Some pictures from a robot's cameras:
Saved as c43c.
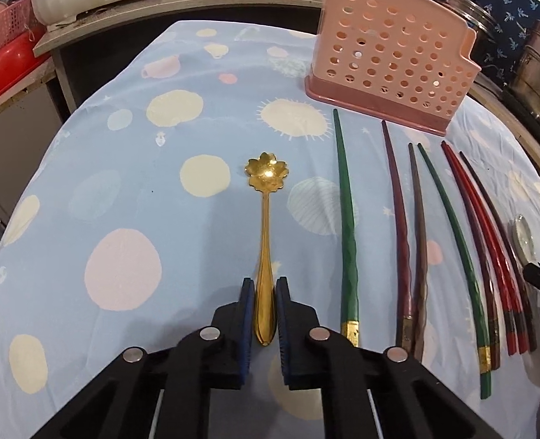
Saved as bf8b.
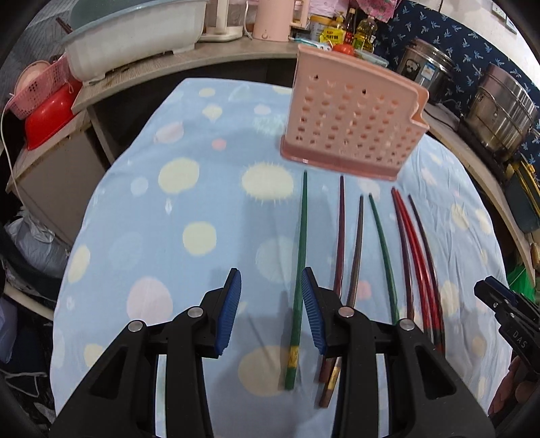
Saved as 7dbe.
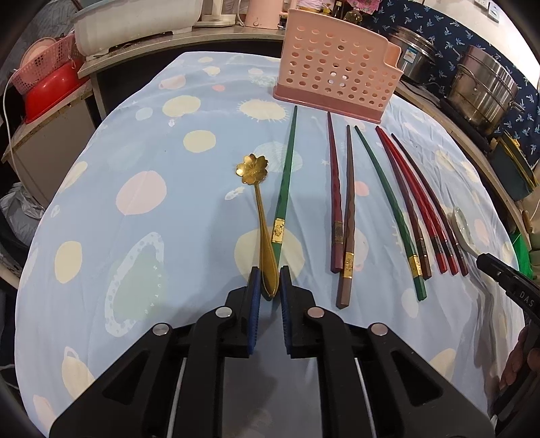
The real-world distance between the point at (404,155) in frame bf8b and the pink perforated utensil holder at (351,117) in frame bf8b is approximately 4.2 in.
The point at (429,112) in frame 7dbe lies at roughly 16.7 in from the camera.
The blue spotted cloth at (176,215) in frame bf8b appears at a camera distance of 8.0 in.
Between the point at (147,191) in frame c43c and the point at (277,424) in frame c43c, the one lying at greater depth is the point at (147,191) in frame c43c.
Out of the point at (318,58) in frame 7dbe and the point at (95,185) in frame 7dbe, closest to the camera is the point at (95,185) in frame 7dbe.
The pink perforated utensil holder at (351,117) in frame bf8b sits 8.1 in from the camera.
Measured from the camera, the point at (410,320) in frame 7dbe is 4.8 in away.
